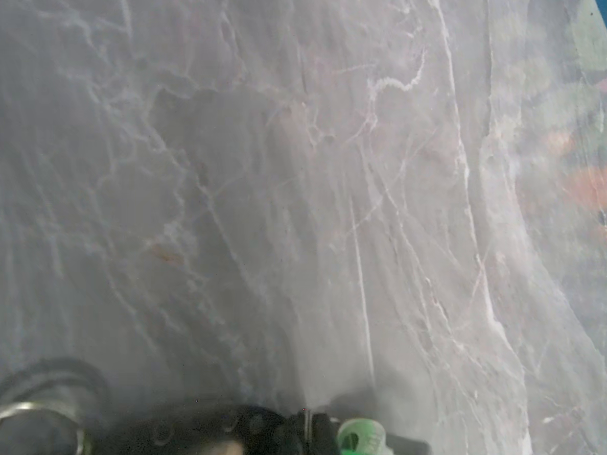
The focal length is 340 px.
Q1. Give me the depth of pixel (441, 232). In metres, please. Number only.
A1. 0.146

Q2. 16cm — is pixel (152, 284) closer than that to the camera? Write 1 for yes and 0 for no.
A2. 1

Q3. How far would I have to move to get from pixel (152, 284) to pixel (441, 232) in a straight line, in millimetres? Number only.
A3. 114

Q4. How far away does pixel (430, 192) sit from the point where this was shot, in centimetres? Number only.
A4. 14.4

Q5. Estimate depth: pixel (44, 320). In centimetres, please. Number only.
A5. 7.4

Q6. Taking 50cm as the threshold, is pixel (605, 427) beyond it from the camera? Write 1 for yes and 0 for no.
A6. 0

